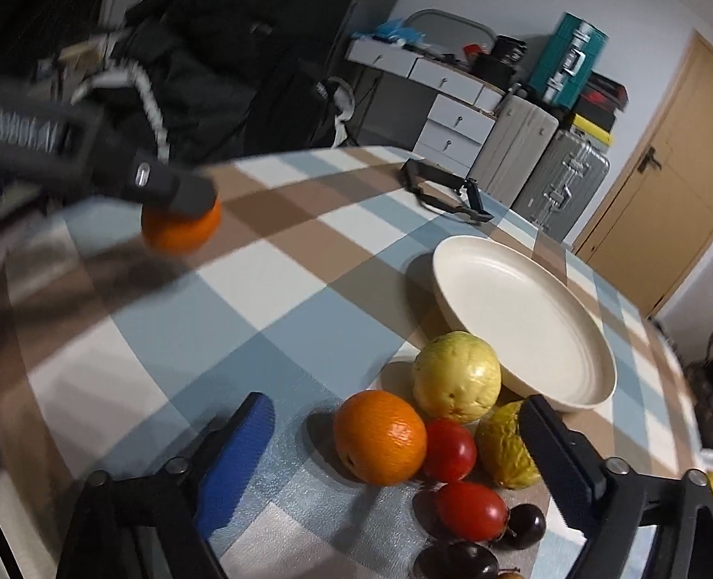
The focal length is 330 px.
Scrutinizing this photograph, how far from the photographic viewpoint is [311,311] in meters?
0.198

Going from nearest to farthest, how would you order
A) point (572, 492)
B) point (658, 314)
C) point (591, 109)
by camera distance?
point (572, 492) → point (591, 109) → point (658, 314)

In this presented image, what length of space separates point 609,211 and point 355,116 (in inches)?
74.99

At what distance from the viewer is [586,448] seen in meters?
0.062

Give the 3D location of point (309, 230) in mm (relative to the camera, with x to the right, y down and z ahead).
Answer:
(-40, -49, 266)

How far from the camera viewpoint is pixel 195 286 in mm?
183

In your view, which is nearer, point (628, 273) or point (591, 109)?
point (591, 109)

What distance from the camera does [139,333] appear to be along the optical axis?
145 millimetres

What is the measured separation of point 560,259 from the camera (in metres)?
0.446

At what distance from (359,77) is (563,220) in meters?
1.549

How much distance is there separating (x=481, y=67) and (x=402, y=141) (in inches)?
33.50

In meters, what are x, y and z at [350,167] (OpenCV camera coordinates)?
(-0.011, -0.166, 0.418)

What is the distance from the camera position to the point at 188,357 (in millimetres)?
147

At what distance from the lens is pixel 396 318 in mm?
216

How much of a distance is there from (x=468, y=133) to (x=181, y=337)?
5.716 feet

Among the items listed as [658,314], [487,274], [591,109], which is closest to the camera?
[487,274]

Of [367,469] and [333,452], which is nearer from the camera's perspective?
[367,469]

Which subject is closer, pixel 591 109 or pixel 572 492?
pixel 572 492

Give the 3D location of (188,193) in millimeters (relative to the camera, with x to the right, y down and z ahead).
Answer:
(-69, -39, 116)

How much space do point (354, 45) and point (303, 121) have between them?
4.311ft

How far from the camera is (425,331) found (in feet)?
0.707

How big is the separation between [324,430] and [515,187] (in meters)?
1.732

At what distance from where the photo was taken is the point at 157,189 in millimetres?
102
